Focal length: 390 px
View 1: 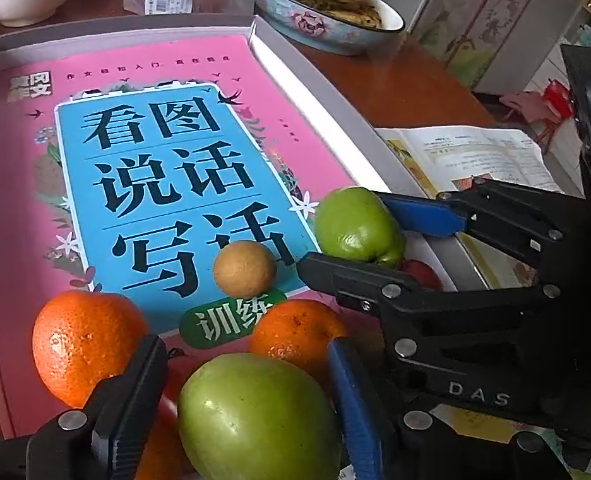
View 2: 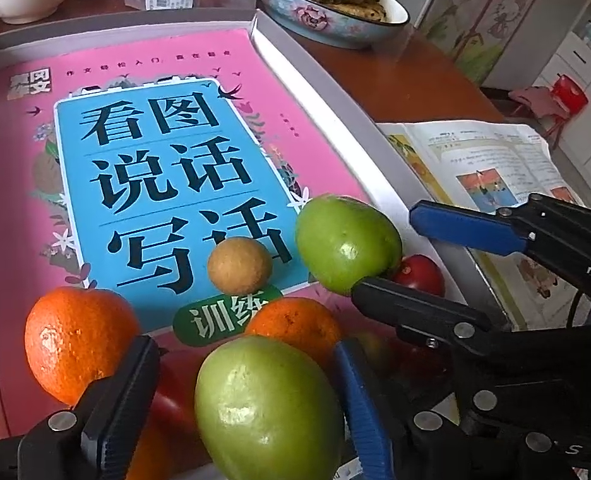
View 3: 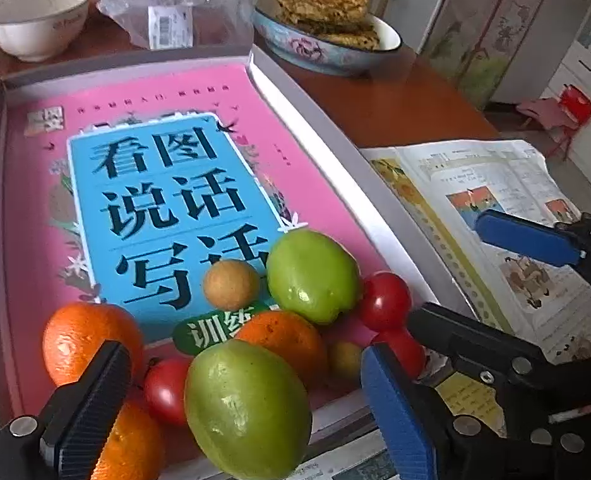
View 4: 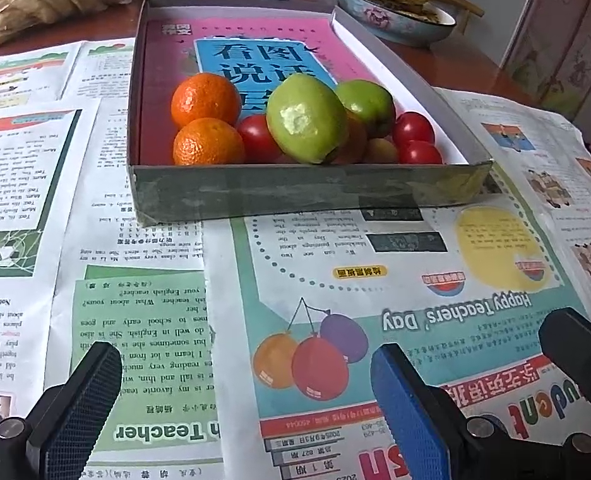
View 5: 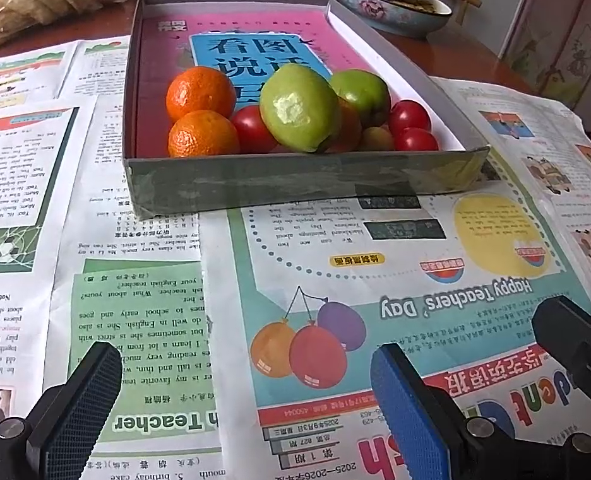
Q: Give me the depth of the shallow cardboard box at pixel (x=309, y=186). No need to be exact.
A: 0.22 m
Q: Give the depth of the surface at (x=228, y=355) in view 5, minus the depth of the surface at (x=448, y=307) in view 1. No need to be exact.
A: 0.03 m
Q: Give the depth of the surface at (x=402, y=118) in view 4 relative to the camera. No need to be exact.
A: 0.25 m
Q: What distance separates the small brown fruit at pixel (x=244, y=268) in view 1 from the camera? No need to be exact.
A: 0.16 m
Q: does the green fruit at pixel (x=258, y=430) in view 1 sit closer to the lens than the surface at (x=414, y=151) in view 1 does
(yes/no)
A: yes
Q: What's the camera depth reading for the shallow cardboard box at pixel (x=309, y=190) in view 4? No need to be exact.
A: 0.21 m
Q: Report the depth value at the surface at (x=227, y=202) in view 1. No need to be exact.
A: 0.20 m
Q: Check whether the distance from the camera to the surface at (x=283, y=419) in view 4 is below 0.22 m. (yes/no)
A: yes
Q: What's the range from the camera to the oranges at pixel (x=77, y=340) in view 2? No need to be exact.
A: 0.10 m
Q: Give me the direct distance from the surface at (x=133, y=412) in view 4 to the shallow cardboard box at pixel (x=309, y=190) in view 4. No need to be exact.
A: 0.14 m
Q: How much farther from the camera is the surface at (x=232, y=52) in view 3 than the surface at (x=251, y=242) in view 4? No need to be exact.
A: 0.12 m
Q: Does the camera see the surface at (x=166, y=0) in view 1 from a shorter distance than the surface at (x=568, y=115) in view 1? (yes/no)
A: yes
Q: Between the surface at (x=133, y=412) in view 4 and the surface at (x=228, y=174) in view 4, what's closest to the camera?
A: the surface at (x=133, y=412) in view 4
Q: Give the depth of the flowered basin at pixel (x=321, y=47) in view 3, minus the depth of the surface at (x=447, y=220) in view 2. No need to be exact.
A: 0.18 m
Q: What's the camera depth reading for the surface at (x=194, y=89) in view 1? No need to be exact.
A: 0.25 m
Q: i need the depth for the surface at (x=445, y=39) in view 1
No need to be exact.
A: 1.70 m
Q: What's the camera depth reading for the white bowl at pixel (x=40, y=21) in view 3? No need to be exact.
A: 0.26 m
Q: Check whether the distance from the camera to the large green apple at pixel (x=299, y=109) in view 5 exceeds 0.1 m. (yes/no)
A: yes
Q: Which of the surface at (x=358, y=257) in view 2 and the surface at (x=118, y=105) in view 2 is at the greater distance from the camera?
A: the surface at (x=118, y=105) in view 2
